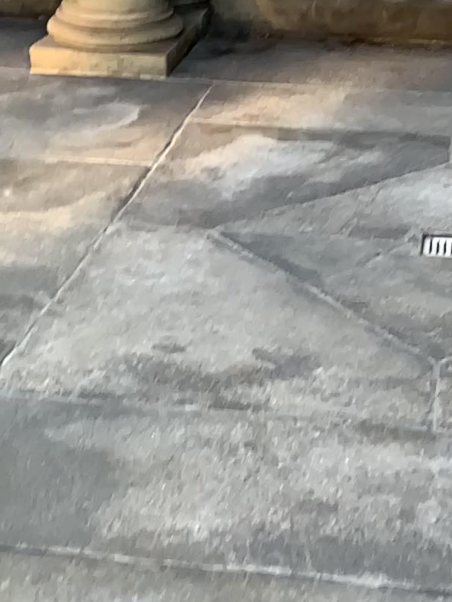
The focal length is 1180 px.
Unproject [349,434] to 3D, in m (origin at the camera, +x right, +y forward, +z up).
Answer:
(0.26, 2.44, -0.28)

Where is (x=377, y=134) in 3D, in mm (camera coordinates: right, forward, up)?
(537, 4165, 594)

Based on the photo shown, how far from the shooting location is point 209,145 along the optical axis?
4060 mm

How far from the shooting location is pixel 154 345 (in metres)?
2.80

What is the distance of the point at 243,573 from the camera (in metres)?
2.06

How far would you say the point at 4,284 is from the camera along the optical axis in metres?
3.11

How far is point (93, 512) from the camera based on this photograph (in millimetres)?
2229

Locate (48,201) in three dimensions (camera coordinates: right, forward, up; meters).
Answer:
(-0.54, 3.63, 0.30)

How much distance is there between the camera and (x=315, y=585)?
2.03m

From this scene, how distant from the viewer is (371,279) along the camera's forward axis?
311 cm

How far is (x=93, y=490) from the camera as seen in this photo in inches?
90.2

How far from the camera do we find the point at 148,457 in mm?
2390
